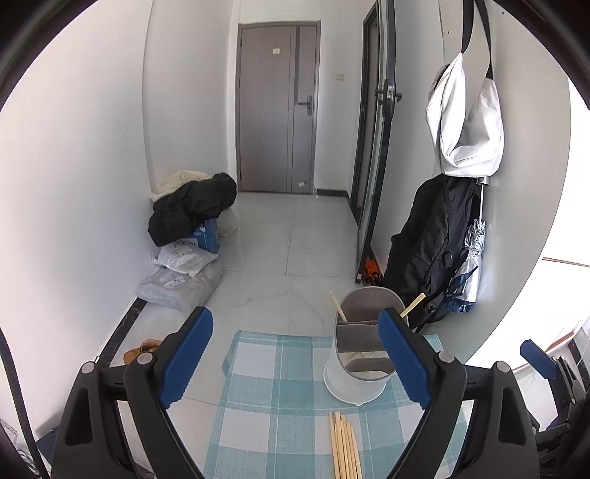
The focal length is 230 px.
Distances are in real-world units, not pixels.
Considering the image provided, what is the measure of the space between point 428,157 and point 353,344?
739mm

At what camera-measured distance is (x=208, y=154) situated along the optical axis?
176.9 centimetres

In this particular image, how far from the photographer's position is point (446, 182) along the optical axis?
0.45 meters

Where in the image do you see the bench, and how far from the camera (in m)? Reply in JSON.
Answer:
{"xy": [258, 398], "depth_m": 0.324}

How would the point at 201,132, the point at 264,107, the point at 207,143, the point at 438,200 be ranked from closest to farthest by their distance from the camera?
the point at 438,200 → the point at 201,132 → the point at 207,143 → the point at 264,107

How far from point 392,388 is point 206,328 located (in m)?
0.39

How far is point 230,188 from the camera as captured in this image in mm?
1259

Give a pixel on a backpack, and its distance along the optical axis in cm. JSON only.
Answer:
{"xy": [435, 243], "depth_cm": 44.5}

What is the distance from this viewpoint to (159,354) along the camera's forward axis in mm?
69

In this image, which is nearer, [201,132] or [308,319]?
[308,319]

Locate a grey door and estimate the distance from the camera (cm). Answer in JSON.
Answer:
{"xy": [277, 111], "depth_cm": 201.8}

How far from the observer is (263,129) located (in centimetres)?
213.8

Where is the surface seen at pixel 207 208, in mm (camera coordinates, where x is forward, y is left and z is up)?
(1049, 428, 212)

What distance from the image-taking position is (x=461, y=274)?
1.367 feet

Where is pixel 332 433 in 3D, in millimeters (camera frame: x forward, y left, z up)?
(270, -59, -286)

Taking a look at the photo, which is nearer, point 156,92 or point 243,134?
point 156,92

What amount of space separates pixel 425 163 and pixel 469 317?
57.2 cm

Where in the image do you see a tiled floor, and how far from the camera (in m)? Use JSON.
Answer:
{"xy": [295, 236], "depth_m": 1.682}

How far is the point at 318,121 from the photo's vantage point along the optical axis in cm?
205.4

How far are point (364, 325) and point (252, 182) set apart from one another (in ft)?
7.97

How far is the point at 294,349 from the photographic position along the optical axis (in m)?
0.42
